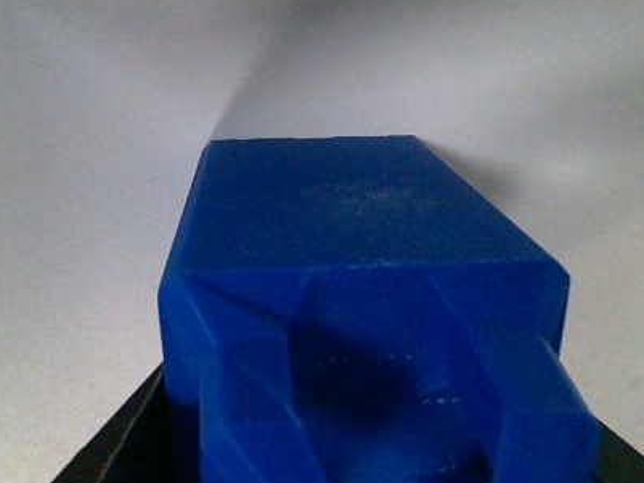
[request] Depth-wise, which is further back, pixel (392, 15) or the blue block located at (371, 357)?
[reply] pixel (392, 15)
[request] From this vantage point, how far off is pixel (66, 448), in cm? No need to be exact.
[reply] 15
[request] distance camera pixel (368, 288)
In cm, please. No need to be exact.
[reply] 7
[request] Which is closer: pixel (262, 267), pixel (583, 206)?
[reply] pixel (262, 267)
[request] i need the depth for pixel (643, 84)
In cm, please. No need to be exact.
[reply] 14
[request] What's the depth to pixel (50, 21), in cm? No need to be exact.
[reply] 12
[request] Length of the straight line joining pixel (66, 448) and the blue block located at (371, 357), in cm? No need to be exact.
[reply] 11
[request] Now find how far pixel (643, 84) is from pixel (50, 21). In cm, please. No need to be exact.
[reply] 12
